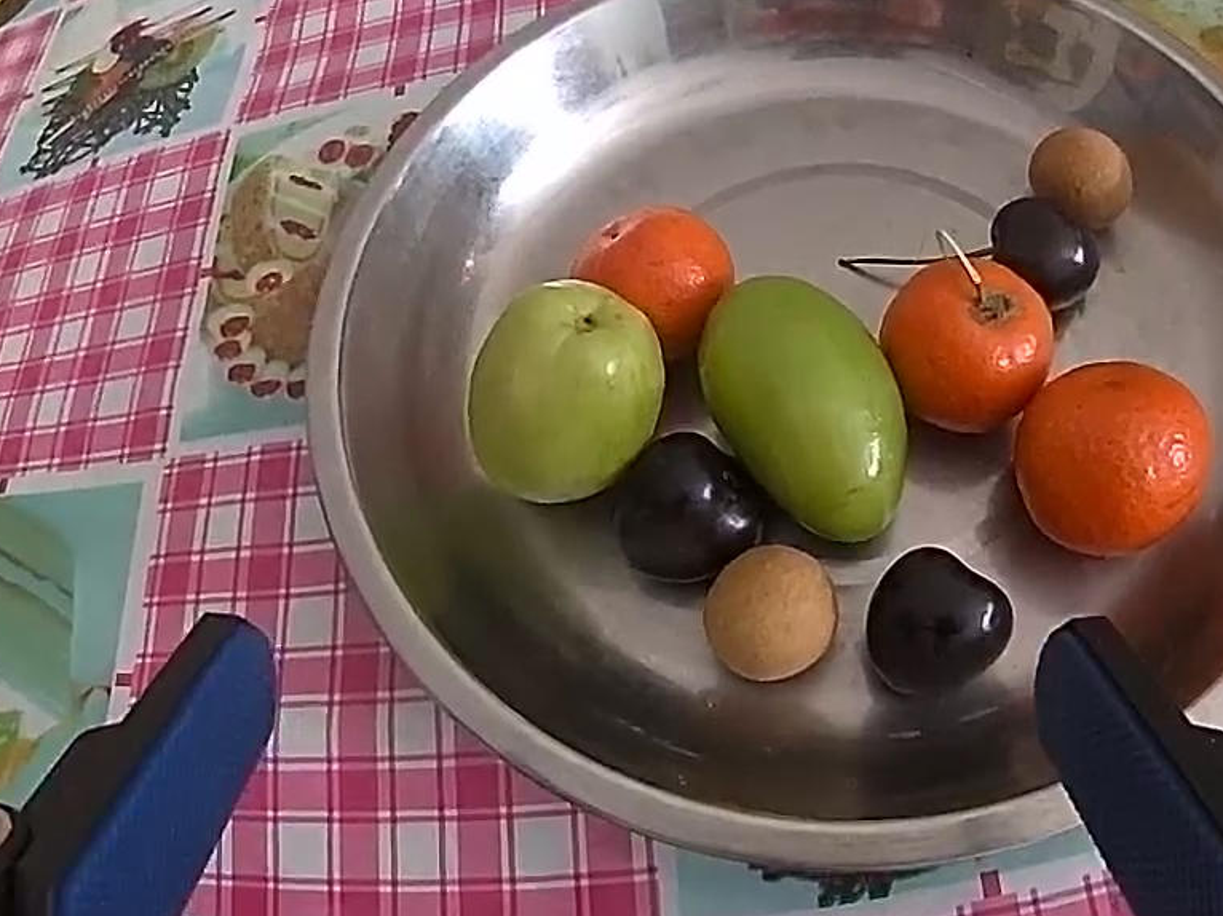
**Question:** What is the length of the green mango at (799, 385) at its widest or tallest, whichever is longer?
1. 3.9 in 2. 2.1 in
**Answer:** 2

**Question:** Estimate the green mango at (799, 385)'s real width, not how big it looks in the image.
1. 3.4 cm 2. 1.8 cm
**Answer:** 1

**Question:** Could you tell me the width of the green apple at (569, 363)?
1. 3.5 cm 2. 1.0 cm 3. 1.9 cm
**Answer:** 1

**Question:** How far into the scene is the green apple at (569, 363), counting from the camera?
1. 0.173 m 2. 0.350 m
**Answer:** 1

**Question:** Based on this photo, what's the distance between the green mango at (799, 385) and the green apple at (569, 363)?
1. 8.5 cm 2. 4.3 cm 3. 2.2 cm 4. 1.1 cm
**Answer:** 2

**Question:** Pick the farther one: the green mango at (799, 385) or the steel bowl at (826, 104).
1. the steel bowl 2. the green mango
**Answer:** 1

